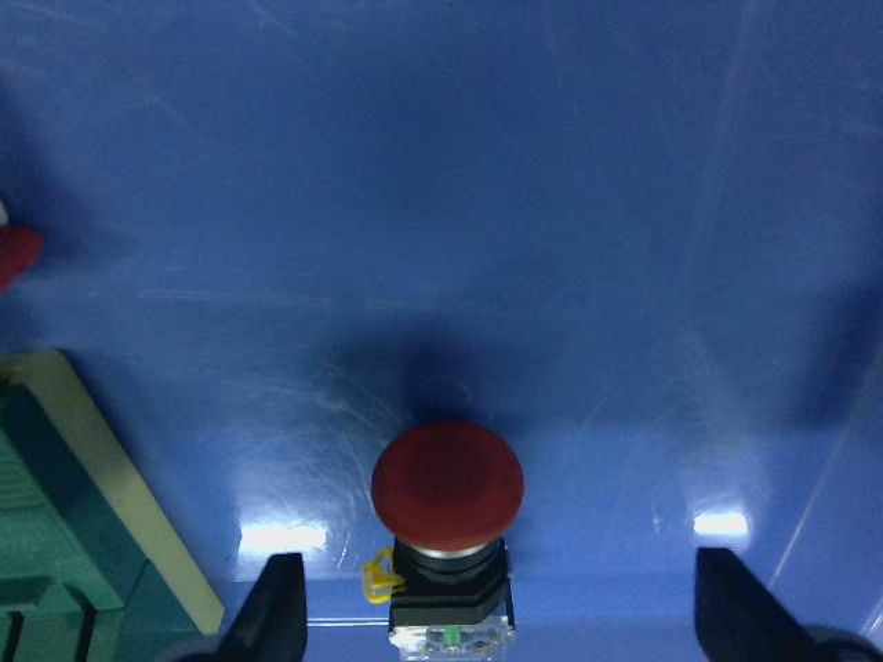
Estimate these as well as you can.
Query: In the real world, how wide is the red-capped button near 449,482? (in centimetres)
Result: 3.7
